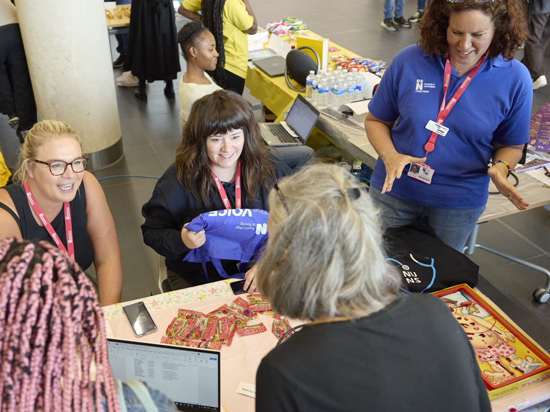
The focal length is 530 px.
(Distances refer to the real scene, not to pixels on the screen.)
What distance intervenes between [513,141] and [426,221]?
1.52 ft

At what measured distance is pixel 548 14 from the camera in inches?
215

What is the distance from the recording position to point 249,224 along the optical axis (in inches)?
82.3

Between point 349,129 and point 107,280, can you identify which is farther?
point 349,129

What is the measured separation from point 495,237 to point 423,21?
205cm

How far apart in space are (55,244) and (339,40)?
6437mm

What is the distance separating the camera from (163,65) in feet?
18.2

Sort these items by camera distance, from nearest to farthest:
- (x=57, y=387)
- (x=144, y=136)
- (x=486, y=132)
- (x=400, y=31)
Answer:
(x=57, y=387) → (x=486, y=132) → (x=144, y=136) → (x=400, y=31)

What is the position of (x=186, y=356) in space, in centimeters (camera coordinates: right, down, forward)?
(-23, 39, 135)

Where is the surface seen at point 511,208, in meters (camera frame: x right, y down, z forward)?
(1.20, 0.01, 2.82)

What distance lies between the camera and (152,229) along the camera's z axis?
2221 millimetres

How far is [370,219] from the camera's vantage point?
104cm

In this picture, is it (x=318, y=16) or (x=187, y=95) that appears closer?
(x=187, y=95)

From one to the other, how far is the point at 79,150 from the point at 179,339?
838 millimetres

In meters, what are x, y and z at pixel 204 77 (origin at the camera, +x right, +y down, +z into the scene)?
(-0.44, -0.81, 3.29)

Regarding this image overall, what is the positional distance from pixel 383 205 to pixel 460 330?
4.65ft

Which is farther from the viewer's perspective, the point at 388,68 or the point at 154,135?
the point at 154,135

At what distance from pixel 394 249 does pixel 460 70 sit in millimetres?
750

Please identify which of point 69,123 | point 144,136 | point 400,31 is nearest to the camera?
point 69,123

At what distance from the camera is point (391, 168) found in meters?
2.21

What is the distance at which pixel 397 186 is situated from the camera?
239cm

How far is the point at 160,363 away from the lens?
1382mm

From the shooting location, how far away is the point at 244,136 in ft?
7.25
